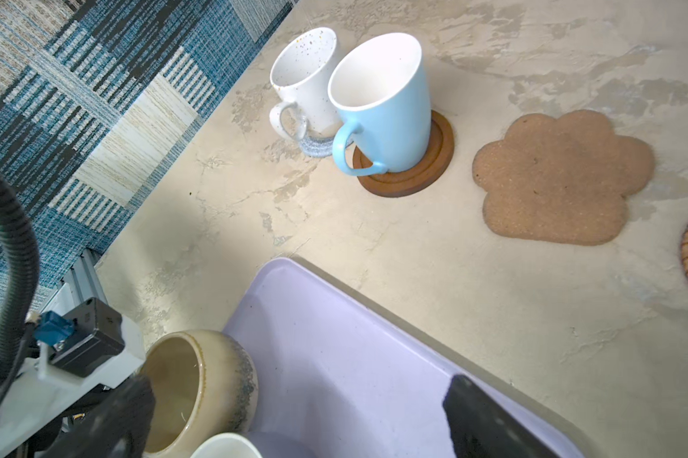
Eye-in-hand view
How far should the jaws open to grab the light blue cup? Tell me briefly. 82 millimeters wide.
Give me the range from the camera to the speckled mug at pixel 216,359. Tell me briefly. 251 millimeters, roughly.
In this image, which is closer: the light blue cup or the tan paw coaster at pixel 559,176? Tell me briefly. The tan paw coaster, by the look of it.
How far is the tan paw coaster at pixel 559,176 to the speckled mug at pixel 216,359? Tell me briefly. Straight line: 318 millimeters.
